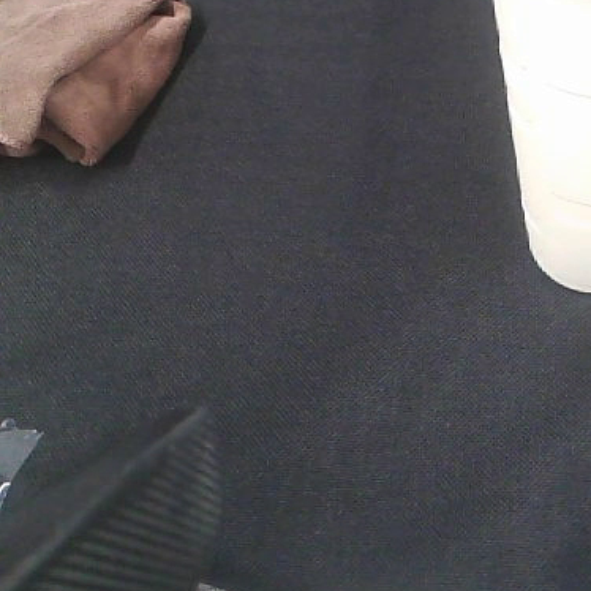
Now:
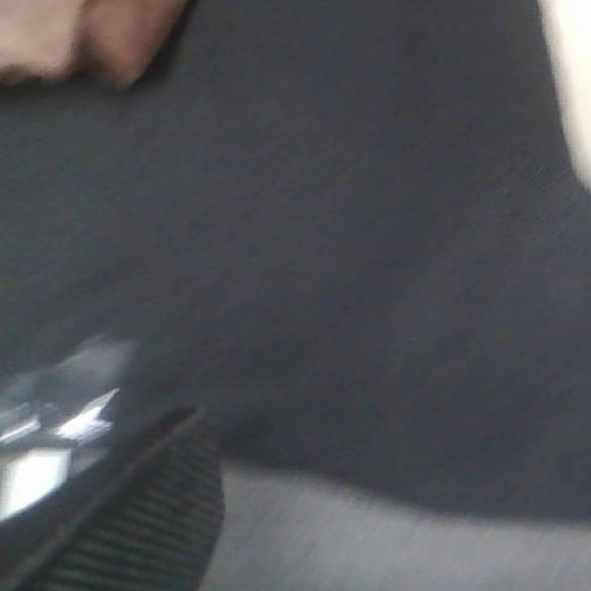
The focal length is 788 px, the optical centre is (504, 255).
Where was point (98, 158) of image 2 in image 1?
[46, 233]
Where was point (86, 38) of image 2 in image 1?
[51, 115]
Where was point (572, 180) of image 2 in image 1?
[519, 278]
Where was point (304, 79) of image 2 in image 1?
[264, 168]
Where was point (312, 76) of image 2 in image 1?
[272, 166]
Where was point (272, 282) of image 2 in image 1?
[209, 360]
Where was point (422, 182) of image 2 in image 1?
[373, 268]
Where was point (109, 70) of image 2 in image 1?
[71, 149]
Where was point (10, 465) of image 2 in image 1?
out of view
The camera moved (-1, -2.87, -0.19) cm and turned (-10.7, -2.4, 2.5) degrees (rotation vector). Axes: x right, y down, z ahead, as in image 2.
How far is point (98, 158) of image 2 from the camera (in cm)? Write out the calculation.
Same point in image 1: (46, 233)
Lens distortion: too large to triangulate
Estimated depth ≈ 42.4 cm
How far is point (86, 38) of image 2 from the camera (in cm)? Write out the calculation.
Same point in image 1: (51, 115)
Lens distortion: small
With the camera's turn undone = (51, 115) rotated by (10.7, 2.4, -2.5) degrees = (64, -18)
Disparity in y = -18 - 38 = -56 px
Pixels from centre = -18 - 255 = -273 px
Depth = (focal length · move down - pixels from centre · move ahead) / disparity = (788 · (-2.87) - (-273) · (-0.19)) / (-56) = (-2261.56 - 51.87) / (-56) = -2313.43 / (-56) = 41.3 cm
